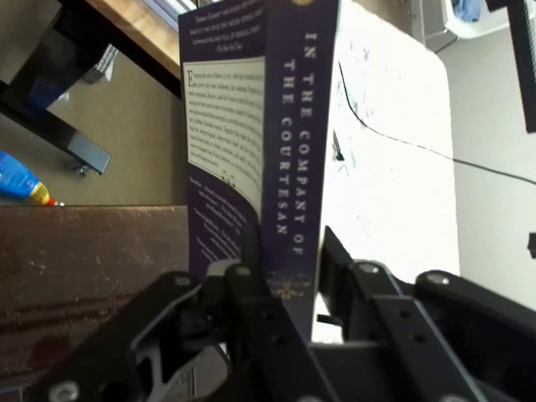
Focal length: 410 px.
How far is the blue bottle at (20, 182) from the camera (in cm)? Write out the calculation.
True size ≈ 9.3 cm
Edges: (11, 197), (29, 170)
Size in the image = √((29 − 11)² + (197 − 170)²) = 32 px
Depth = focal length × true size ÷ size in the image = 410 × 9.3 ÷ 32 = 119.2 cm
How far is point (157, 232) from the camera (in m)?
0.653
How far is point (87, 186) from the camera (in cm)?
136.7
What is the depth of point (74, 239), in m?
0.569
